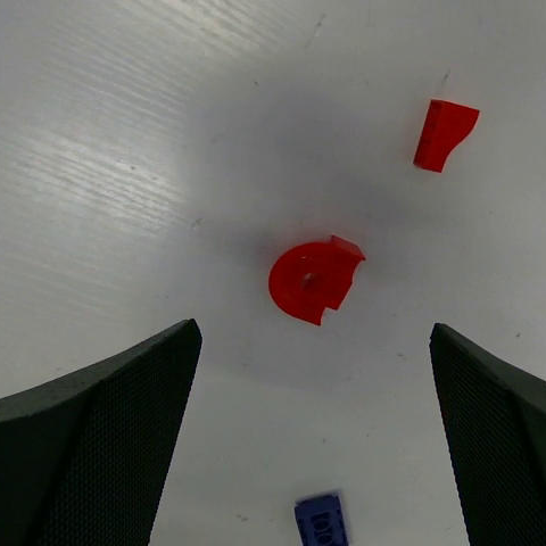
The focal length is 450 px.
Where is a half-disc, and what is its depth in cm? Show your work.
Location: (313, 279)
Opposite edges: (279, 258), (347, 292)
Apparent size = √((347 − 279)² + (292 − 258)²) = 76 px
Actual size ≈ 3.9 cm
Distance from the camera = focal length × actual size ÷ apparent size = 450 × 3.9 ÷ 76 = 23.1 cm
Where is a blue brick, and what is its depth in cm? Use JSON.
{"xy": [321, 521], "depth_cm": 30.7}
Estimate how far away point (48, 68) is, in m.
0.179
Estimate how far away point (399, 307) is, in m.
0.255
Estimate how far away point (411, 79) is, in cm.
20.5
